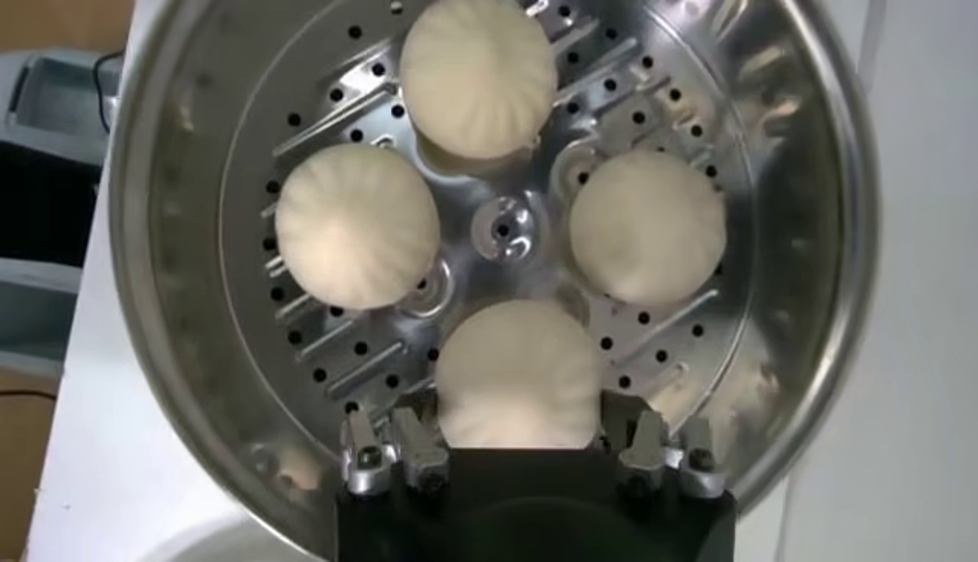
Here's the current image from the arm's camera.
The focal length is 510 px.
1. What's the z-distance of the small round cream-white dough bun seen at (358, 231) from the camera? Give it in mm.
around 220 millimeters
2. Planning a pinch grasp on the small round cream-white dough bun seen at (358, 231): how wide is it? Give it in mm.
around 73 millimeters
